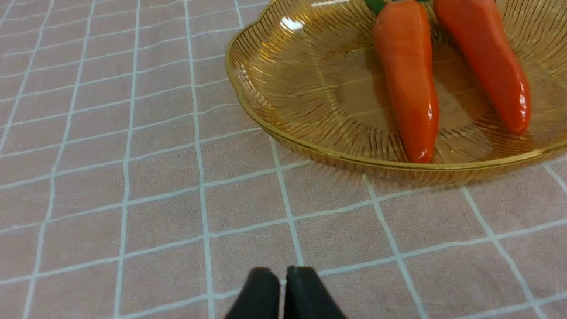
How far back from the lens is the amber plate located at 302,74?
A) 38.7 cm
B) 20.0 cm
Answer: A
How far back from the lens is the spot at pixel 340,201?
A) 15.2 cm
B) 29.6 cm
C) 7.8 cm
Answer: B
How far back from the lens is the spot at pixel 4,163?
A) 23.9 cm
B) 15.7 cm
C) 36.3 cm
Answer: C
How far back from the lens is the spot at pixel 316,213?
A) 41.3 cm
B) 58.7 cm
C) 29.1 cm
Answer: C
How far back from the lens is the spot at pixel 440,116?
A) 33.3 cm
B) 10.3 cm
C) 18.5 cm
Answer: A
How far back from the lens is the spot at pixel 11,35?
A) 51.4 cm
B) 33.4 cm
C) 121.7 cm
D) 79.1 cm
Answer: A
